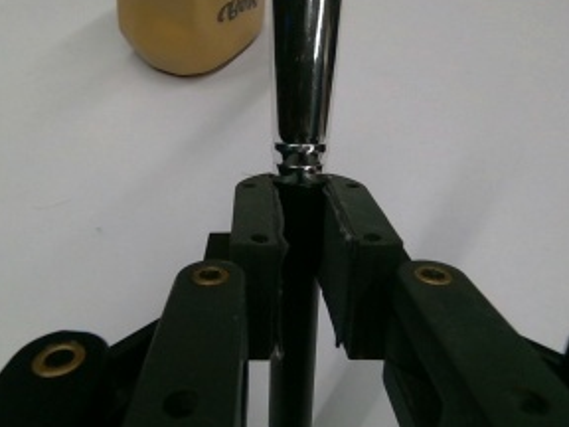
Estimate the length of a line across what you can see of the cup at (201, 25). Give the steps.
Physical span ≈ 7.7 cm
Edges: (119, 25), (261, 25)
Span in pixels = 261 - 119 = 142 px
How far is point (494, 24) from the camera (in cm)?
25.9
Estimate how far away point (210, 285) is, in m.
0.071
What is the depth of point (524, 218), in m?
0.180
